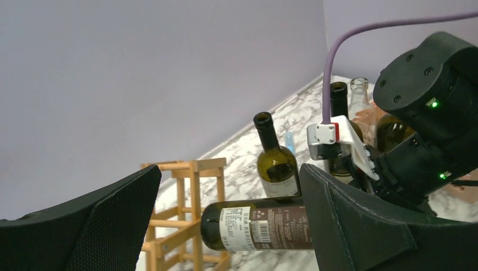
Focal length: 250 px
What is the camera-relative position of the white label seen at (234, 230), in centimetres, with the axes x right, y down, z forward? (-0.9, 12.7, 34.0)
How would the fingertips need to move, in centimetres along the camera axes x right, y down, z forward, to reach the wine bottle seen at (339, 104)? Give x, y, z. (16.5, -7.3, 24.1)
